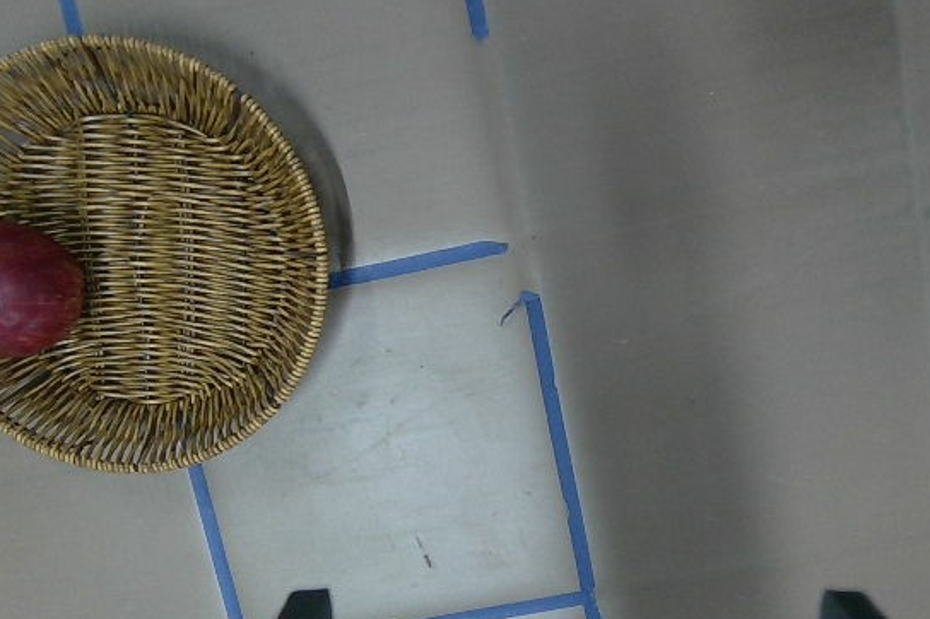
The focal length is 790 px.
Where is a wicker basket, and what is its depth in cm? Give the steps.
Pixel: (115, 146)
Endpoints: (135, 40), (135, 471)
Apparent span = 471 − 40 = 431 px
Actual span ≈ 24.6 cm
Depth = focal length × actual span ÷ apparent span = 790 × 24.6 ÷ 431 = 45.1 cm
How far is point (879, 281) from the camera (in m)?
0.481
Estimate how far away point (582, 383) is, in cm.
49.6
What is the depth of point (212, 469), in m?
0.510
